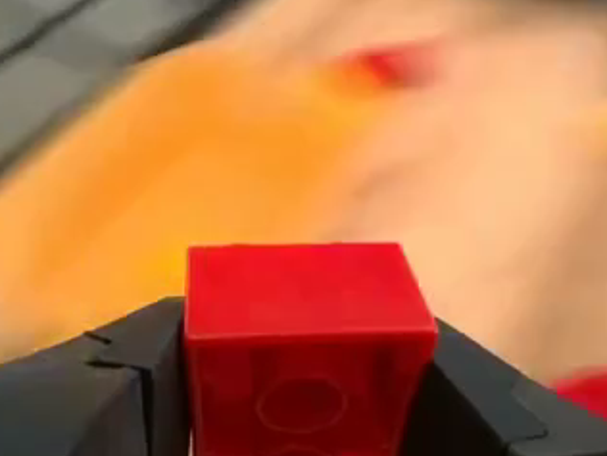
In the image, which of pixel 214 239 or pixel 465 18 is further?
pixel 465 18

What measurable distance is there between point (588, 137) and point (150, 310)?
42.6 cm

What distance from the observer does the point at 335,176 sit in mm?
416

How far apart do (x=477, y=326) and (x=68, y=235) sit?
0.770 feet

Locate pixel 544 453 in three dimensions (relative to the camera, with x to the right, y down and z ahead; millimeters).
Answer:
(22, 21, 61)

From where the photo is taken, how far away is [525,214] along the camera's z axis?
0.407 metres

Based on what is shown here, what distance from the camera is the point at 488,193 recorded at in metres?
0.419

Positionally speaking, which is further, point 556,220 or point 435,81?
point 435,81

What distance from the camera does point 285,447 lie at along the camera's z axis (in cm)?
9.1

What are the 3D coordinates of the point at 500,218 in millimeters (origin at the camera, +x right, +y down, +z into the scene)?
(121, -6, 406)

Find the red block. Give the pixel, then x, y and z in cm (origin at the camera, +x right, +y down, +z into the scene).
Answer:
(296,354), at (-0.1, 1.6, 8.1)

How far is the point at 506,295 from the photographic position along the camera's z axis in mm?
368

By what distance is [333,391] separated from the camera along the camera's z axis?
86 millimetres

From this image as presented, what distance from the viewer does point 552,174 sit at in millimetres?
431

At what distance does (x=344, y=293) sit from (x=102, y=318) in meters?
0.285

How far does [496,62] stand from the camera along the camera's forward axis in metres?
0.510

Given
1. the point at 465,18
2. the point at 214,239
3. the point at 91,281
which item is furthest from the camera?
the point at 465,18

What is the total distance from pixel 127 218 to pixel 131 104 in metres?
0.072
